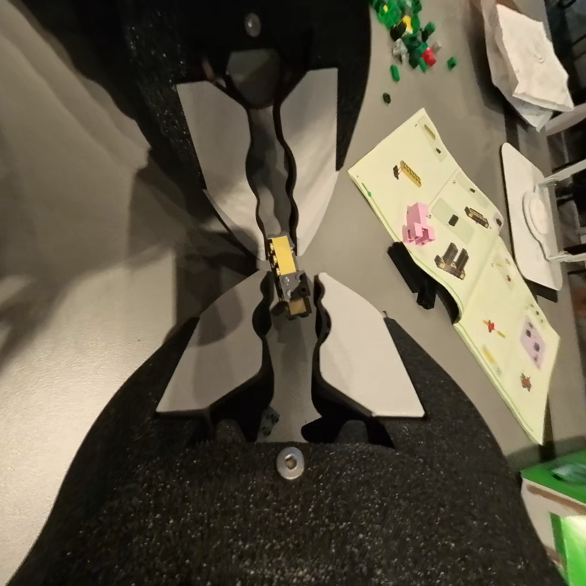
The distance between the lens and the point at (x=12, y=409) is 10 centimeters.
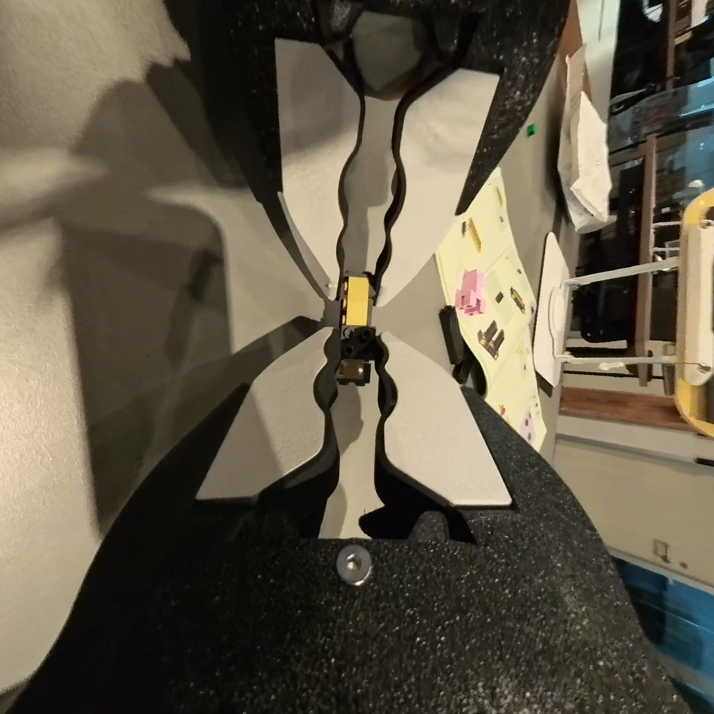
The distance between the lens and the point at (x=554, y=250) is 49 centimeters.
